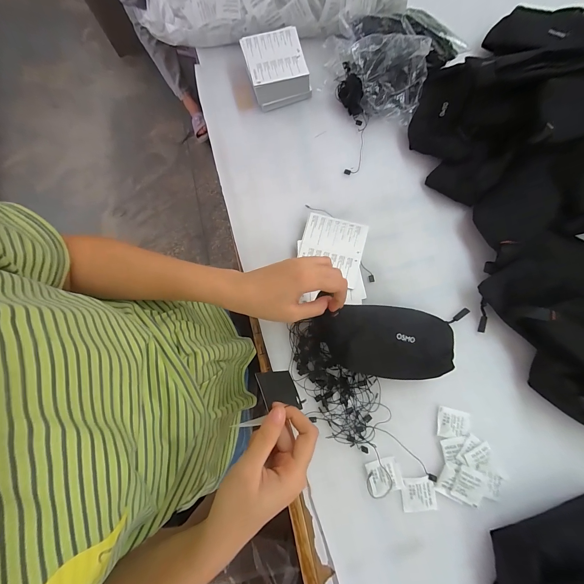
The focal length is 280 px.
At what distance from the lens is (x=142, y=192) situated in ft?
4.379

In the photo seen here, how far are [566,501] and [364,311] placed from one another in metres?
0.348

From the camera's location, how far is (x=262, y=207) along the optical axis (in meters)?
0.463

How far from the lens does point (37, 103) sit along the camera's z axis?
5.018 ft

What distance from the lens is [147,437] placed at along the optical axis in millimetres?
274

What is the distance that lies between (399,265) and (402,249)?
0.089ft

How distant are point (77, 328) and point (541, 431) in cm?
55.0

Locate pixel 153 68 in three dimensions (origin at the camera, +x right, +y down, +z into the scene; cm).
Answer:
(-69.0, -111.2, 140.8)

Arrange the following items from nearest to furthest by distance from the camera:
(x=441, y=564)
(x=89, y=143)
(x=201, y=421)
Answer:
(x=201, y=421) < (x=441, y=564) < (x=89, y=143)

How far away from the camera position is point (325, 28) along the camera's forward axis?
49.1 cm

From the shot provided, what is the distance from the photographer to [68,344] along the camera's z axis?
0.707 feet

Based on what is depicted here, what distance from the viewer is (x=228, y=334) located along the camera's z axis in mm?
417

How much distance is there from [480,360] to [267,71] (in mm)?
544

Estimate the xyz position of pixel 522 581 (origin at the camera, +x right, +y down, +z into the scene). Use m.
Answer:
(0.261, 0.327, 0.320)

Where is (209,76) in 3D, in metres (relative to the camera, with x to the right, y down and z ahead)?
(-0.150, -0.392, 0.513)

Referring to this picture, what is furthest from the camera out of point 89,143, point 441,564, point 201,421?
point 89,143

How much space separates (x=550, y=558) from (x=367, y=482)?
20.8cm

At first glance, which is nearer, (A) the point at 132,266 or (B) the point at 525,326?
(A) the point at 132,266

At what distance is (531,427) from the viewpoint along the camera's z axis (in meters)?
0.377

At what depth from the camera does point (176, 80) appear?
1269mm

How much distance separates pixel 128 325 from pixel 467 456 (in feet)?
1.442

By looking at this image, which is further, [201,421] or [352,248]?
[352,248]

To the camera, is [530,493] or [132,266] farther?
[530,493]
